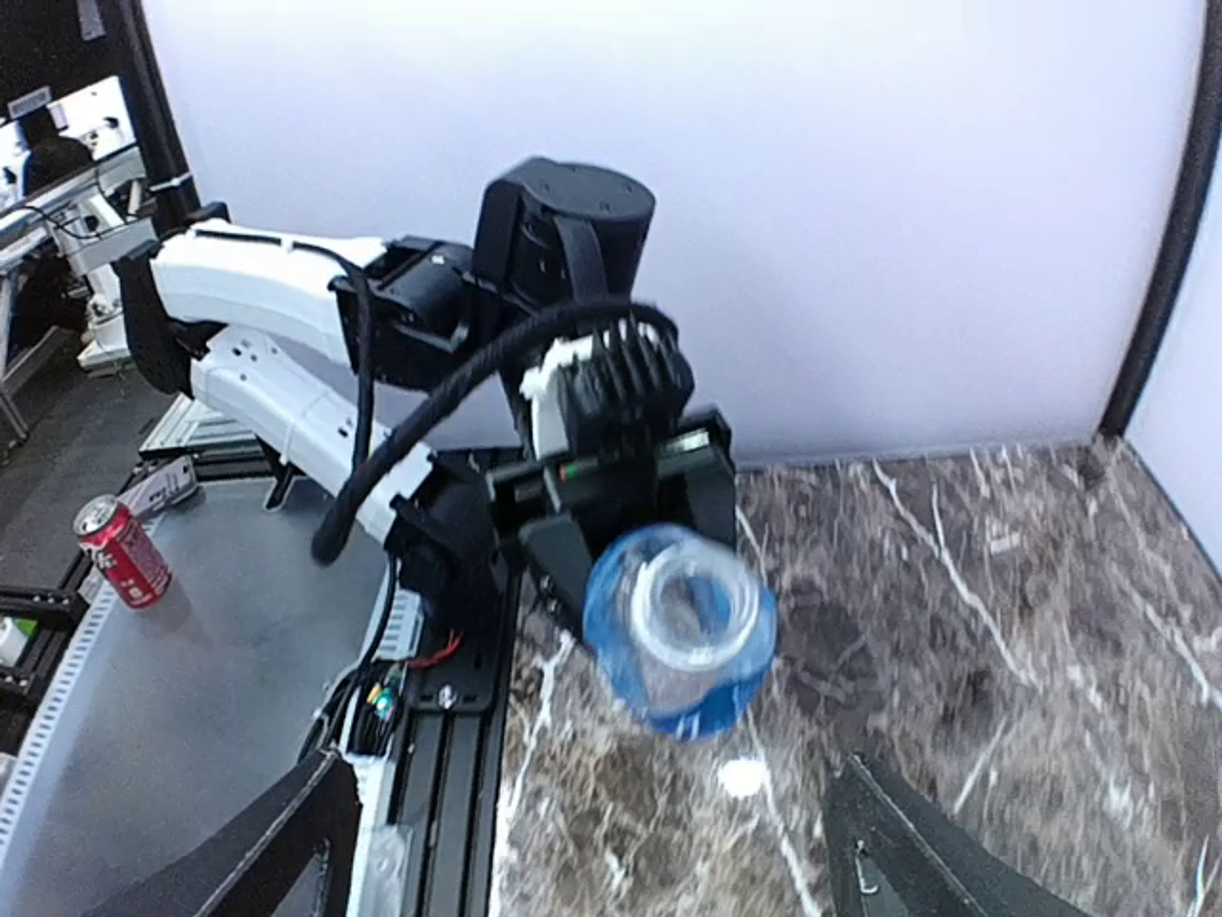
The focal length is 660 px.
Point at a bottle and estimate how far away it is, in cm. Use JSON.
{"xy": [680, 621], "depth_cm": 16.2}
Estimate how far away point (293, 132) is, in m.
0.47
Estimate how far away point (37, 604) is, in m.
0.54
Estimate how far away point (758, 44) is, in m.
0.43
